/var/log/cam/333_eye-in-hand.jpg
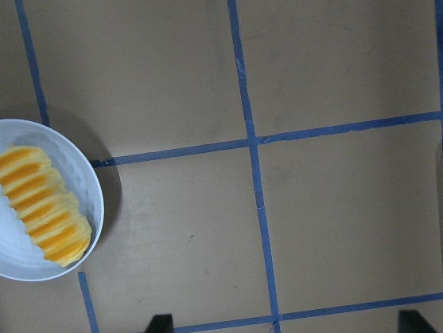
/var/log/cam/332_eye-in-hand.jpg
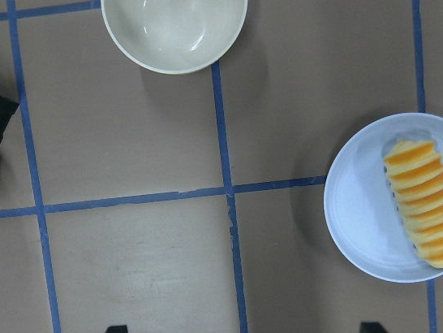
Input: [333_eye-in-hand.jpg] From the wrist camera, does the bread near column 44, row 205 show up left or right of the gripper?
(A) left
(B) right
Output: (A) left
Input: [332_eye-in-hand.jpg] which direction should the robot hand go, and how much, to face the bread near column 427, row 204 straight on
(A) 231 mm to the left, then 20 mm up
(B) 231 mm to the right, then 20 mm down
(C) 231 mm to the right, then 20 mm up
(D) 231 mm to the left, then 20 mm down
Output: (C) 231 mm to the right, then 20 mm up
